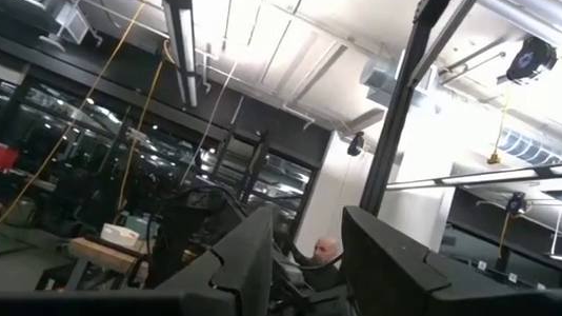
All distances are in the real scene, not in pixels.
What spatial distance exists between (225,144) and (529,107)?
357.2 cm

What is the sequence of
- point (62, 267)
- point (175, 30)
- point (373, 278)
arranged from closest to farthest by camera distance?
point (373, 278) < point (62, 267) < point (175, 30)

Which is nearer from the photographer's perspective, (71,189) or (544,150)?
(544,150)

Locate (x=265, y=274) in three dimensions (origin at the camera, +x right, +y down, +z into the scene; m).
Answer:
(-0.004, 0.029, 0.085)

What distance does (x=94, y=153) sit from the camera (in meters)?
4.458

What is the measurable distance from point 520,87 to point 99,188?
477.5 cm

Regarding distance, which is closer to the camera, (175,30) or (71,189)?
(175,30)

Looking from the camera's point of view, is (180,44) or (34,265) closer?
(180,44)

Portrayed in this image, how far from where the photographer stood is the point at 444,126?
356.0 cm

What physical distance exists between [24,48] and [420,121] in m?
5.100

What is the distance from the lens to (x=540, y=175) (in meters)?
2.723

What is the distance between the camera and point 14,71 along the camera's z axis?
4438 millimetres

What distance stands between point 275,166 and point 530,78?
3447 mm

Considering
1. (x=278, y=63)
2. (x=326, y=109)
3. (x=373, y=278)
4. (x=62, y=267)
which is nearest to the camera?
(x=373, y=278)

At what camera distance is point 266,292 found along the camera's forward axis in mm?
90

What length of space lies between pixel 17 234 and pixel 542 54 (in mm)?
5383

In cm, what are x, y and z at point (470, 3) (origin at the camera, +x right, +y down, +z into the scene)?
(37.5, -30.4, 67.0)

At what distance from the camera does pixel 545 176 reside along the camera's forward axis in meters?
2.702

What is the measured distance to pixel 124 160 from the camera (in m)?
4.534

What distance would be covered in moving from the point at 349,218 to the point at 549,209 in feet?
20.005

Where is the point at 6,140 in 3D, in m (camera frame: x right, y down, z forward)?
(-3.493, -0.222, 4.303)

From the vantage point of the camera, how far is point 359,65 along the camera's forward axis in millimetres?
3592

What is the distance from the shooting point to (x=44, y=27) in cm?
430.8
